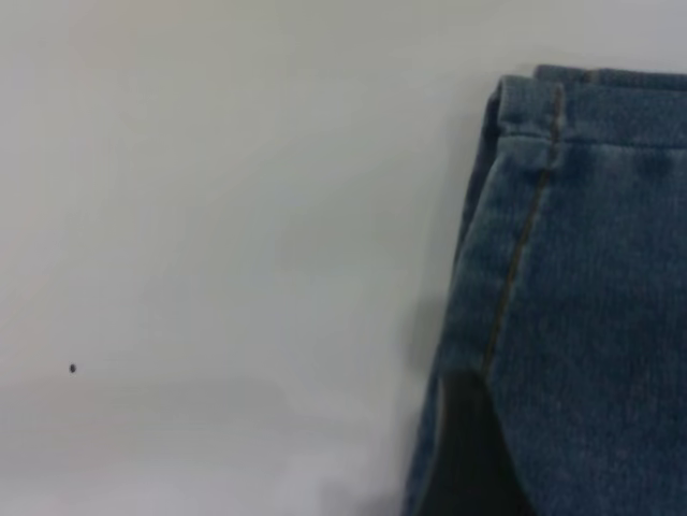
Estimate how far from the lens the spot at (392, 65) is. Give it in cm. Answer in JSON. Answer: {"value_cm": 20.3}
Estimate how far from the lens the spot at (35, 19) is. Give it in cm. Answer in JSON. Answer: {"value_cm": 23.2}
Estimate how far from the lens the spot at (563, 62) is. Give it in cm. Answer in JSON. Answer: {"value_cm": 19.2}
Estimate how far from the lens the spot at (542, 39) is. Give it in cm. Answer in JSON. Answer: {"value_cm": 19.5}
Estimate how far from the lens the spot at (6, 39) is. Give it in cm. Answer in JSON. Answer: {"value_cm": 23.4}
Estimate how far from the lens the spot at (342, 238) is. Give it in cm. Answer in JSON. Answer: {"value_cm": 19.3}
